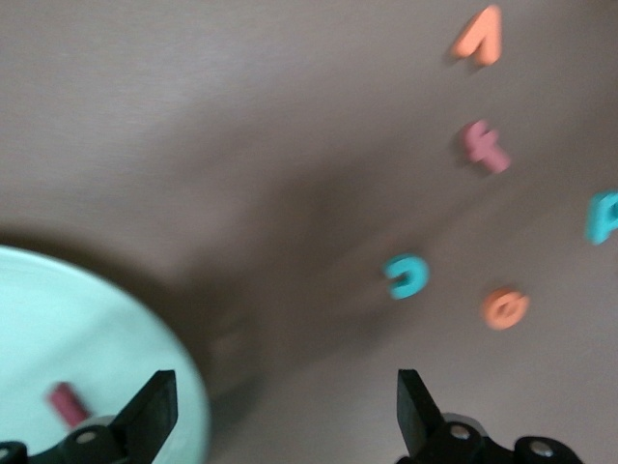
Which direction along the image's vertical axis must the gripper shift to point at the green plate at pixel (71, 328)?
A) down B) up
B
Which way must you shift to be aligned with the green plate: left or right?
A) right B) left
B
